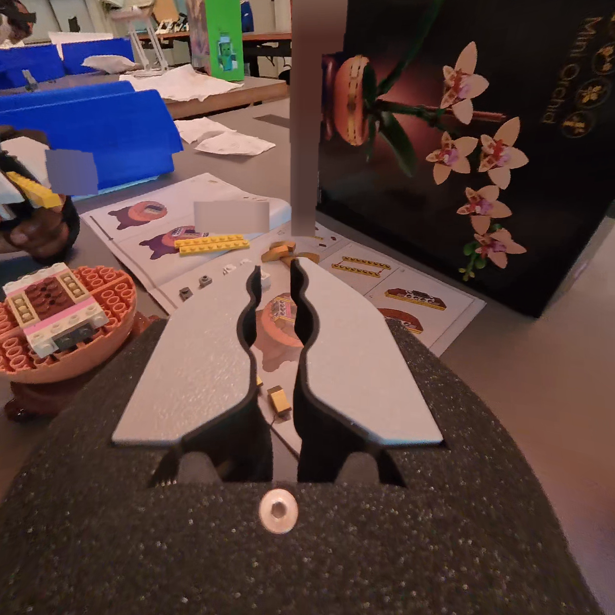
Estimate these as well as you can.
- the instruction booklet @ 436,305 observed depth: 25 cm
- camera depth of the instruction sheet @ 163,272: 27 cm
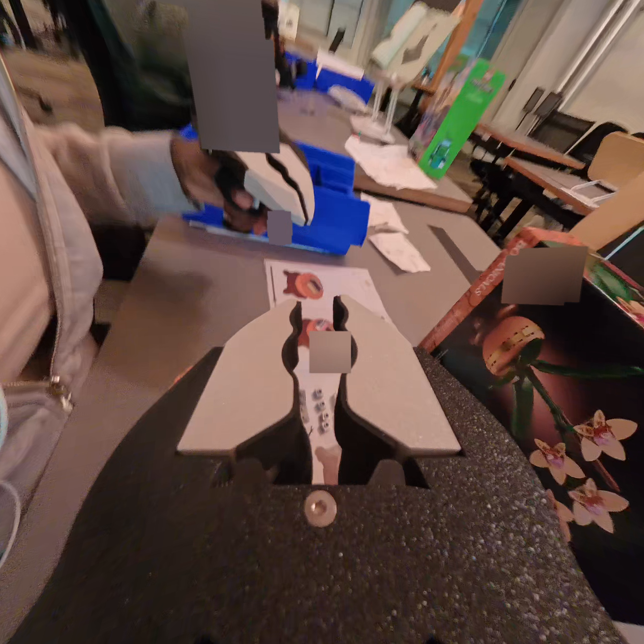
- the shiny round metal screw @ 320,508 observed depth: 5 cm
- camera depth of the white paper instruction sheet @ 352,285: 43 cm
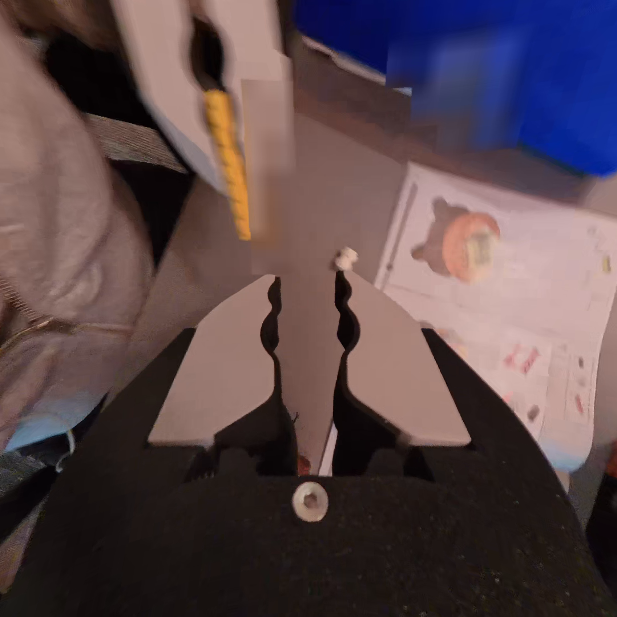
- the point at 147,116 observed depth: 32 cm
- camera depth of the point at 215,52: 15 cm
